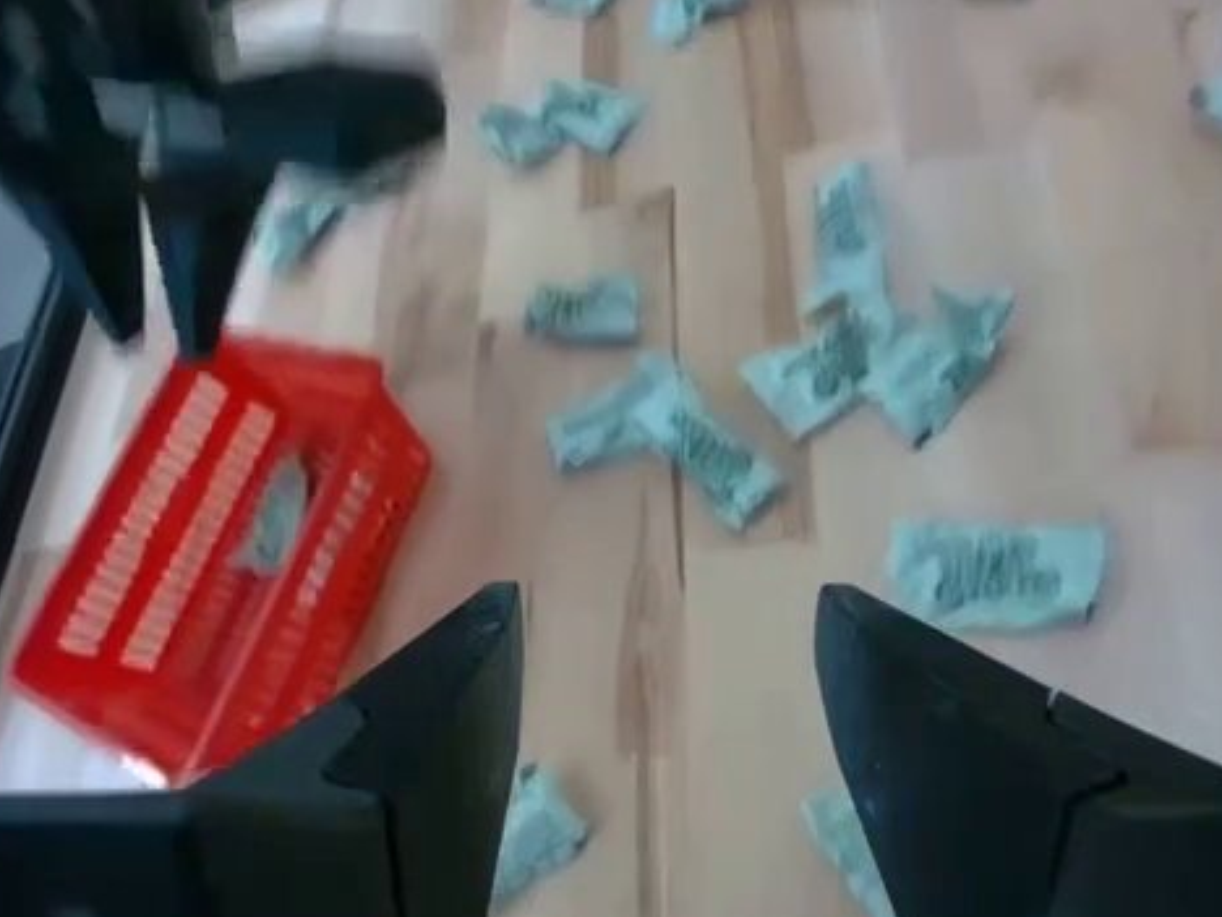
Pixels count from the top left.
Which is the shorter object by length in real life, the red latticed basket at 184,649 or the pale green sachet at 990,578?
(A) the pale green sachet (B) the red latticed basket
A
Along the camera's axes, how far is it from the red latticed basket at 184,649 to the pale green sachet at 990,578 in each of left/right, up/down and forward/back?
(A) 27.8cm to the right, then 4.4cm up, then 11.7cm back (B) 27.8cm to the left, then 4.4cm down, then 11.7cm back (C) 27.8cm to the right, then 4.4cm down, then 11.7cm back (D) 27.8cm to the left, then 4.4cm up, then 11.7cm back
A
